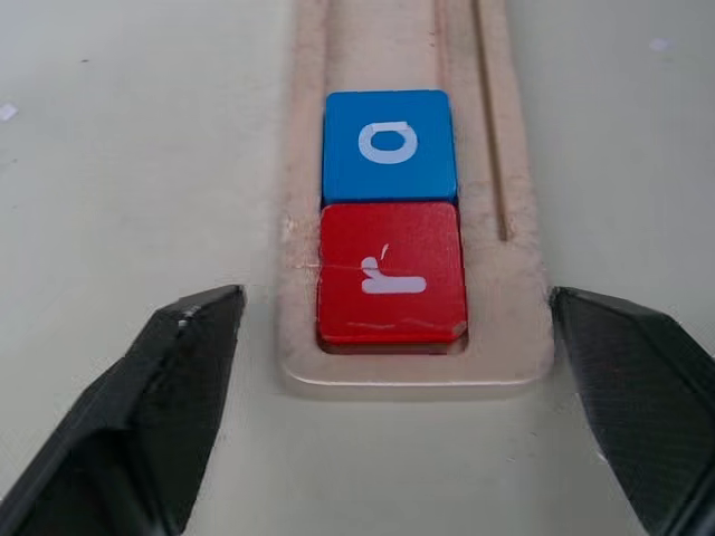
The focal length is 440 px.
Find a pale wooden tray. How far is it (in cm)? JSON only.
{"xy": [359, 45], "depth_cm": 12.6}
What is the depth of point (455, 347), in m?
0.095
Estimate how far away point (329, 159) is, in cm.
10.7
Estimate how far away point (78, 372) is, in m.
0.097
